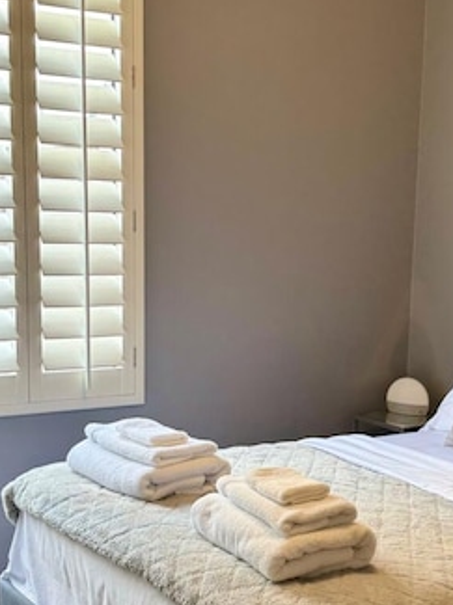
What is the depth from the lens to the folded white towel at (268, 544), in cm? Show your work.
Opposite edges: (190, 517), (374, 554)
Real size parallel to the image plane ≈ 39.8 cm
Apparent size = √((374 - 190)² + (554 - 517)²) = 188 px
Focal length ≈ 1070 px
Distance = focal length · real size / apparent size = 1070 · 39.8 / 188 = 226.5 cm
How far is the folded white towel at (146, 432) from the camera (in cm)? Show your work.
Opposite edges: (89, 425), (191, 437)
Real size parallel to the image plane ≈ 27.4 cm
Apparent size = √((191 - 89)² + (437 - 425)²) = 103 px
Distance = focal length · real size / apparent size = 1070 · 27.4 / 103 = 284.6 cm
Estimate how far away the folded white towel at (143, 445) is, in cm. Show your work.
Opposite edges: (93, 423), (206, 457)
Real size parallel to the image plane ≈ 31.0 cm
Apparent size = √((206 - 93)² + (457 - 423)²) = 118 px
Distance = focal length · real size / apparent size = 1070 · 31.0 / 118 = 281.1 cm
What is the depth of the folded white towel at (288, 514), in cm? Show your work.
Opposite edges: (217, 493), (351, 503)
Real size parallel to the image plane ≈ 28.7 cm
Apparent size = √((351 - 217)² + (503 - 493)²) = 134 px
Distance = focal length · real size / apparent size = 1070 · 28.7 / 134 = 229.2 cm
